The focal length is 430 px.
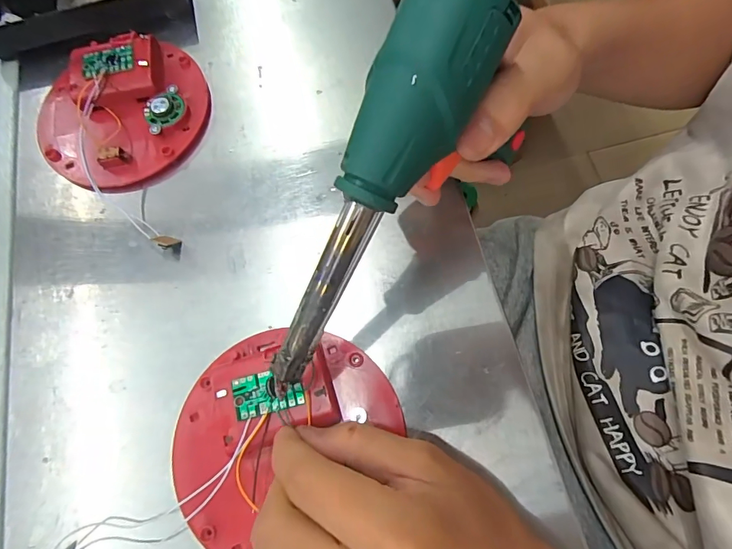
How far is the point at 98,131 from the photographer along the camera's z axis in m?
0.30

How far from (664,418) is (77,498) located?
358 millimetres

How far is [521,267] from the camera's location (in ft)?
1.21

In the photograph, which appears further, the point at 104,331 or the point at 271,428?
the point at 104,331

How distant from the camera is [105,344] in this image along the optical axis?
26.0 centimetres

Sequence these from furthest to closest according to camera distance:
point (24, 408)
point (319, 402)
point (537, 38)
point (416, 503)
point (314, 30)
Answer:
point (314, 30)
point (24, 408)
point (319, 402)
point (537, 38)
point (416, 503)

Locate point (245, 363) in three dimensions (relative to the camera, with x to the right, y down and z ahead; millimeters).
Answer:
(-65, 48, 230)

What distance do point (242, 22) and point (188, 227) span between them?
0.17 meters

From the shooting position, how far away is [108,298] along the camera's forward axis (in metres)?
0.27

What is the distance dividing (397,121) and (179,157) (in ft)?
0.67

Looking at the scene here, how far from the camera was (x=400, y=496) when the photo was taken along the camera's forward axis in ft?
0.50

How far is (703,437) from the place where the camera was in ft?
0.82

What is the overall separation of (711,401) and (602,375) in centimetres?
5.9

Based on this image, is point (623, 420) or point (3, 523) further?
point (623, 420)

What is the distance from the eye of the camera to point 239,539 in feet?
0.71

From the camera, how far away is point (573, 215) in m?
0.40

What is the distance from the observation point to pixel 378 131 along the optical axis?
0.512 feet

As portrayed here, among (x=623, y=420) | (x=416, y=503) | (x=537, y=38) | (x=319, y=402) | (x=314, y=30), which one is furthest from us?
(x=314, y=30)

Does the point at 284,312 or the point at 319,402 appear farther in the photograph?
the point at 284,312

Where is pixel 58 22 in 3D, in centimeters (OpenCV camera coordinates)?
(-23.5, -19.2, 32.7)

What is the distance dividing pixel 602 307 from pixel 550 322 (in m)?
0.04

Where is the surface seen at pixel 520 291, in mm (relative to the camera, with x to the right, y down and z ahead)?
(133, 15, 369)

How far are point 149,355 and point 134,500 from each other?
0.256ft
